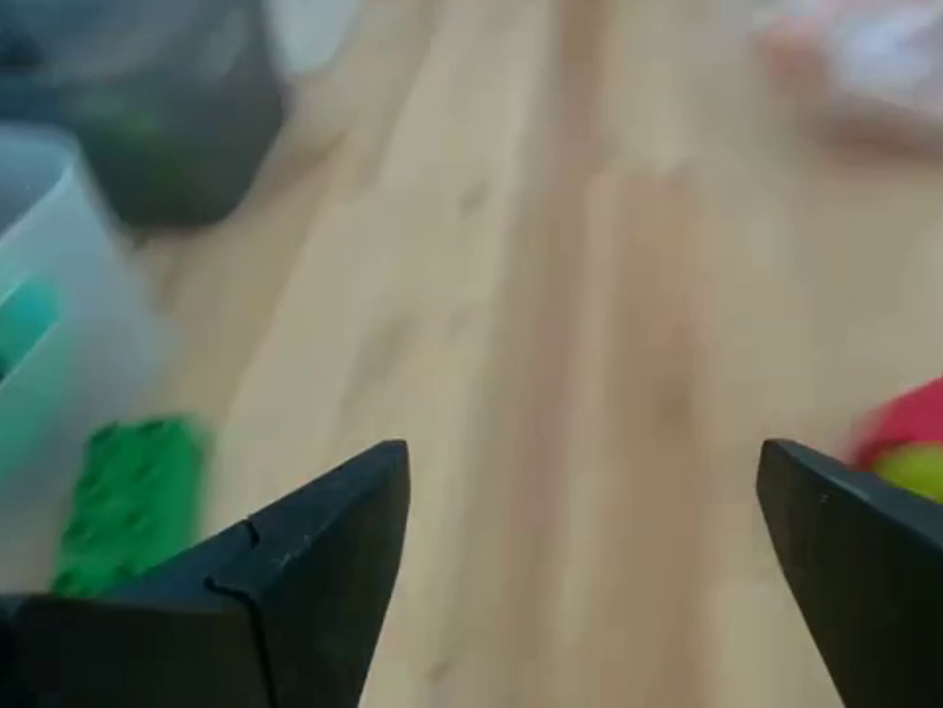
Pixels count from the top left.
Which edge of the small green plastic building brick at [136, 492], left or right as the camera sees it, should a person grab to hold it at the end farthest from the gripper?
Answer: left
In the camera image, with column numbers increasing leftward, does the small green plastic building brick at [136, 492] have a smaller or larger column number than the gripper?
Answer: larger
